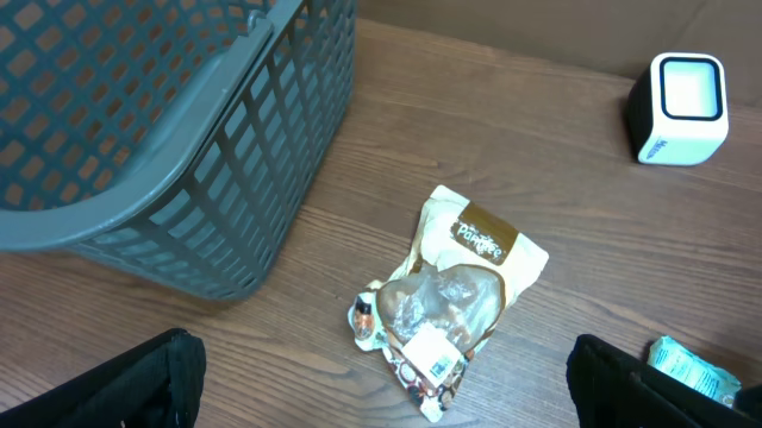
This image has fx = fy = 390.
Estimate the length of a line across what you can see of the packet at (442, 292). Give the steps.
Physical span ≈ 20.8 cm
Edge pixels: (391, 368), (495, 217)
Span in the image = √((495 − 391)² + (368 − 217)²) = 183 px
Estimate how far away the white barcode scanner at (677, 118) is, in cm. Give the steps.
Physical span ≈ 14.0 cm
Edge pixels: (677, 52), (677, 164)
Span in the image = 164 − 52 = 112 px
Distance = focal length × physical span / span in the image = 390 × 14.0 / 112 = 48.8 cm
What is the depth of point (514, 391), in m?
0.389
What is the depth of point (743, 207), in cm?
48.4
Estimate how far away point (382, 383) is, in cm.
39.4
